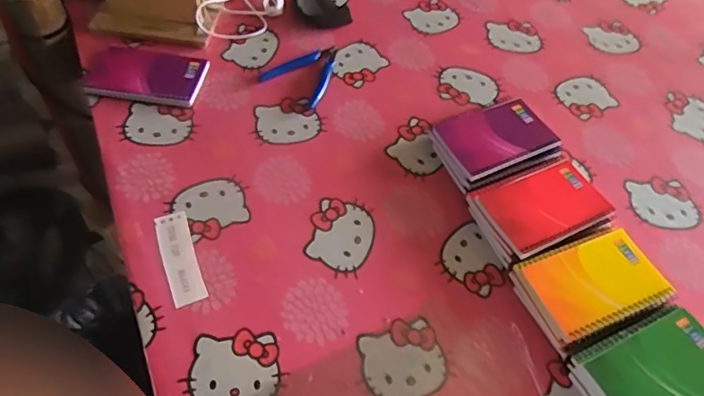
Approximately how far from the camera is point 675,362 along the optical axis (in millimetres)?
479

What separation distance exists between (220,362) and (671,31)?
801 millimetres

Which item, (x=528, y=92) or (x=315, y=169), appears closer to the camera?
(x=315, y=169)

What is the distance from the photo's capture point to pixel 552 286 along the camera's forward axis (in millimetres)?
520

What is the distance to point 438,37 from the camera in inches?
30.22

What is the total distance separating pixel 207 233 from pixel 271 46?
0.301 meters

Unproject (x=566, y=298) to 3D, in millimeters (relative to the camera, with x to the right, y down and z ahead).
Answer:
(208, 98, 512)

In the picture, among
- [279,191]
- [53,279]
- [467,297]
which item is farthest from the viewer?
[53,279]

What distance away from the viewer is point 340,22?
0.759 meters

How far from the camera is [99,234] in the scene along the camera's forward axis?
3.286ft

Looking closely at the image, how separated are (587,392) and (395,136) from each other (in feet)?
1.129

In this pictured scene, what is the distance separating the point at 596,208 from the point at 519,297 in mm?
137

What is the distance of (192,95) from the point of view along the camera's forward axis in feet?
2.168

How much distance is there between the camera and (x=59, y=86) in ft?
2.510

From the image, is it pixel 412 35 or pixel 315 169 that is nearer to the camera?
pixel 315 169

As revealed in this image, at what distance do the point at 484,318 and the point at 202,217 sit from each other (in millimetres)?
311

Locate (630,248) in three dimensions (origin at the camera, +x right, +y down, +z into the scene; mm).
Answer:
(286, 52, 544)

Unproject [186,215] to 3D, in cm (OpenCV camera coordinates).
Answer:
(-17.8, 1.9, 56.8)

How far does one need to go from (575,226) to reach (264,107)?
390 millimetres

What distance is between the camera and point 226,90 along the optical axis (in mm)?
674

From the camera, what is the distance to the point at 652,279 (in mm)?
524

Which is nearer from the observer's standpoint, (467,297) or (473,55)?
(467,297)

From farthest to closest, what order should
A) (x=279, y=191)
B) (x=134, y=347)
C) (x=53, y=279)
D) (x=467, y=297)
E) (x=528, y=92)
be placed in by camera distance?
(x=53, y=279)
(x=134, y=347)
(x=528, y=92)
(x=279, y=191)
(x=467, y=297)
